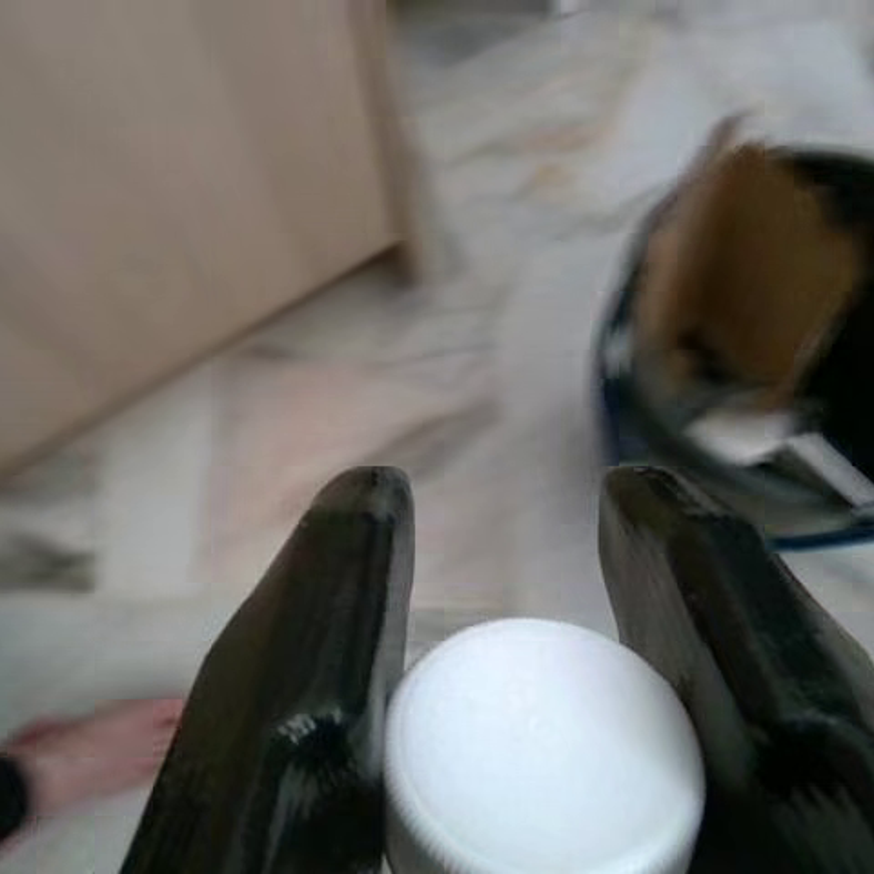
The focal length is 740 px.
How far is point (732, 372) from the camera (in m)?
0.718
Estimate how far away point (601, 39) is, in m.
0.993
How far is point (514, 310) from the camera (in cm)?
85.0
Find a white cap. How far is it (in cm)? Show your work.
Location: (545, 745)
Opposite edges: (388, 746), (698, 746)
Apparent size = 698 - 388 = 310 px
Physical size ≈ 2.7 cm
Distance = focal length × physical size / apparent size = 740 × 2.7 / 310 = 6.4 cm
